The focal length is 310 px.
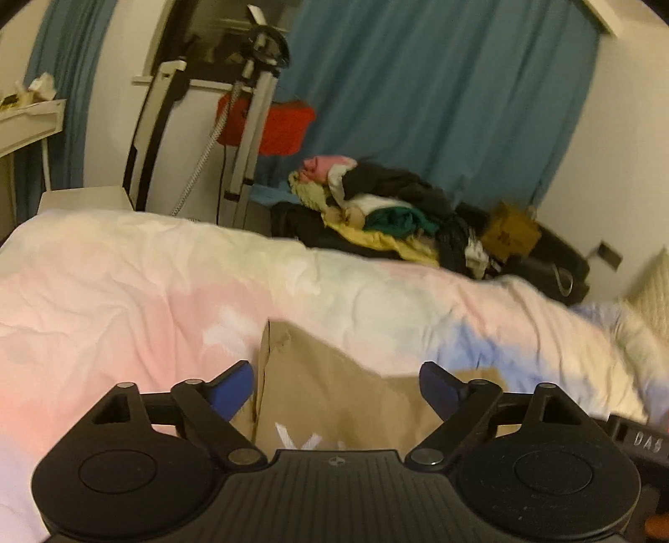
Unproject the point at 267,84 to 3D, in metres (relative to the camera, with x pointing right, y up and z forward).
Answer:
(-0.191, 0.563, 0.696)

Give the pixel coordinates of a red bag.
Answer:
[284,125]

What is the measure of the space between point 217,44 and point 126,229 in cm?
132.7

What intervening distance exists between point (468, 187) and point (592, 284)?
88.4cm

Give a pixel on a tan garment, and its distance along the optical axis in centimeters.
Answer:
[326,401], 25.2 centimeters

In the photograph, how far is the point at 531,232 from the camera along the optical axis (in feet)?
4.560

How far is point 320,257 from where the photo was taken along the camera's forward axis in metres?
0.504

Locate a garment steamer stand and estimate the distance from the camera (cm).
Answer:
(255, 104), 72.1 cm

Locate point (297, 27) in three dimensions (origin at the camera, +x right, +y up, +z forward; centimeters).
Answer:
(-15.9, 104.9, 90.1)

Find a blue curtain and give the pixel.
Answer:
(439,104)

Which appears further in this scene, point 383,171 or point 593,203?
point 593,203

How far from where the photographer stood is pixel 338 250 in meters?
0.989

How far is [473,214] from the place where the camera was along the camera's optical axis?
1.587 metres

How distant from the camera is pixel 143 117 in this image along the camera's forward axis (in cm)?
82.4

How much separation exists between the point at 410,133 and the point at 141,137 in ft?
3.759

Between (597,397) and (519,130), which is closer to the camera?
(597,397)

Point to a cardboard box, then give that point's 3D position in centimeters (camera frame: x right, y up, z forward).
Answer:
(509, 233), at (89.4, 30.4, 143.5)

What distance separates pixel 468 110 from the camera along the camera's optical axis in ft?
4.050

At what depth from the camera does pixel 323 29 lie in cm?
96.0

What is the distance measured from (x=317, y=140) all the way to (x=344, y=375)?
4.077 feet

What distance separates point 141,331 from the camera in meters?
0.254

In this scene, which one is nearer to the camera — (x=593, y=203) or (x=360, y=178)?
(x=360, y=178)
